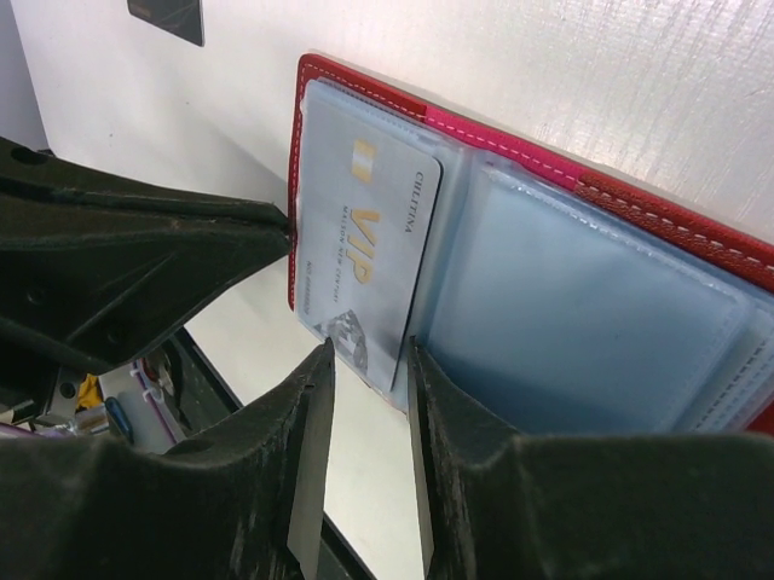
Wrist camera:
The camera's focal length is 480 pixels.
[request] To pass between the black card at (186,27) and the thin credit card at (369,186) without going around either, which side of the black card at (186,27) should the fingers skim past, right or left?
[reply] right
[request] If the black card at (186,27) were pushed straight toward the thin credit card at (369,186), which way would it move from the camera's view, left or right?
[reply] right
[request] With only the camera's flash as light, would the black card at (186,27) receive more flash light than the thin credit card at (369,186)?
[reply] no
